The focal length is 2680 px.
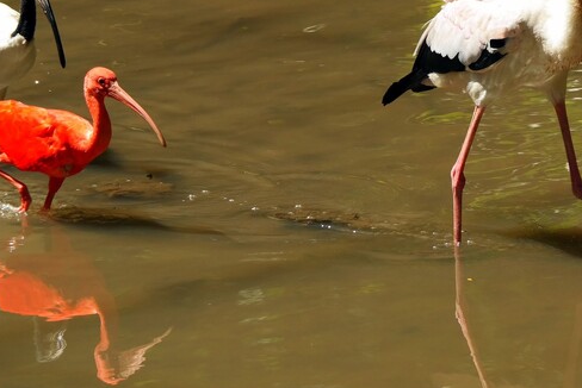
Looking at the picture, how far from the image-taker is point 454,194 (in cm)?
1056

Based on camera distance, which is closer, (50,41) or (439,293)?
(439,293)

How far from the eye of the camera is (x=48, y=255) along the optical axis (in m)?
10.7

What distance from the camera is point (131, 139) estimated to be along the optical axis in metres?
13.3

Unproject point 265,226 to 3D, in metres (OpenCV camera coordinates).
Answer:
(-0.10, 0.13, 10.95)

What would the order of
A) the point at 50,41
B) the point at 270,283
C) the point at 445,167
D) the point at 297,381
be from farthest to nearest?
the point at 50,41 → the point at 445,167 → the point at 270,283 → the point at 297,381

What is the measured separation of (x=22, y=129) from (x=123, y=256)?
1.51m

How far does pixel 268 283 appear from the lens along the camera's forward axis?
9.75m

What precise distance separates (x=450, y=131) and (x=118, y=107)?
219cm

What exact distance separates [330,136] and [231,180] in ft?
3.04

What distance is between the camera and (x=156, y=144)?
42.8 ft

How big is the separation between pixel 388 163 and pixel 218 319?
10.2 ft

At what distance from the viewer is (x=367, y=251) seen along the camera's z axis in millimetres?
10308

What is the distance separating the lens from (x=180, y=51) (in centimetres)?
1502

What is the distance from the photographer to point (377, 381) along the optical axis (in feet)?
27.1

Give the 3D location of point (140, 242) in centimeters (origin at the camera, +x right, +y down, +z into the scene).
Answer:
(-60, 19, 1075)

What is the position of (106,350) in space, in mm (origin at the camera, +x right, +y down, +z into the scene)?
(-605, 515, 8830)

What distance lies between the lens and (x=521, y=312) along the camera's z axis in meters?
9.26

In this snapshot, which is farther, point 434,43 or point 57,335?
point 434,43

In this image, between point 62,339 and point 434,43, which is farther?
point 434,43

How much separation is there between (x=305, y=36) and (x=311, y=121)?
221 cm

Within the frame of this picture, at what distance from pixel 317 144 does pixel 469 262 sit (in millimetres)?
2576

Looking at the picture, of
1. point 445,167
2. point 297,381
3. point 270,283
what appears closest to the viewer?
point 297,381
